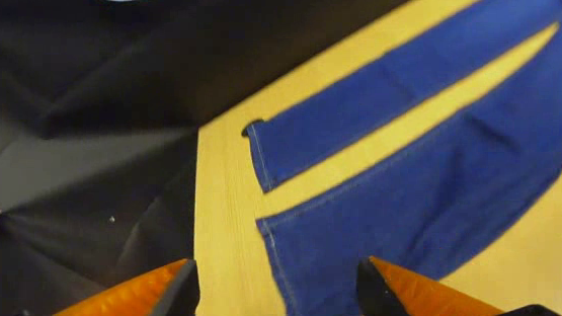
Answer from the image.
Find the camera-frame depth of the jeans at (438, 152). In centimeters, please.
Looking through the camera, the jeans at (438, 152) are about 37 cm away.
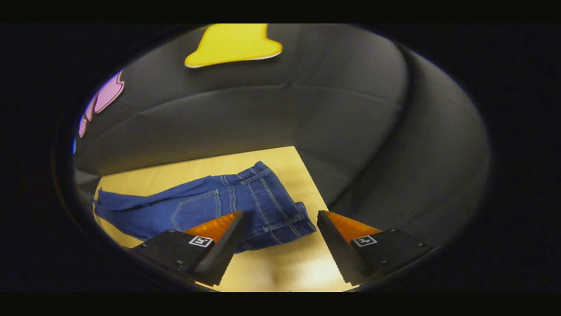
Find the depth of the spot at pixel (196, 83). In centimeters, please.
Looking through the camera, the spot at pixel (196, 83) is about 16 cm away.
